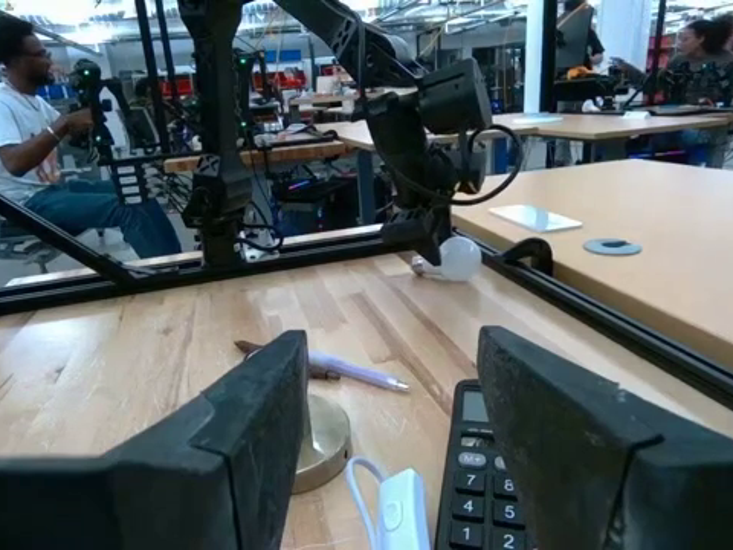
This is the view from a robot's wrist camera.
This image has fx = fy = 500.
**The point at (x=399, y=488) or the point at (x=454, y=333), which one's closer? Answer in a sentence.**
From the camera's viewpoint, the closer of the point at (x=454, y=333) and the point at (x=399, y=488) is the point at (x=399, y=488).

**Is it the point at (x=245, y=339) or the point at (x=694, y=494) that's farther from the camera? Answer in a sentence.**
Comparing how far the point at (x=245, y=339) and the point at (x=694, y=494) are from the camera, the farther is the point at (x=245, y=339).

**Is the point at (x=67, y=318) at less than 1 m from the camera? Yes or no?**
yes

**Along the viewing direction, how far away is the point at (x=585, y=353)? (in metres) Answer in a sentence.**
The camera is separated from the point at (x=585, y=353) by 0.465 m.

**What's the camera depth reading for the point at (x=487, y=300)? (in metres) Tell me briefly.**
The point at (x=487, y=300) is at a depth of 0.599 m.

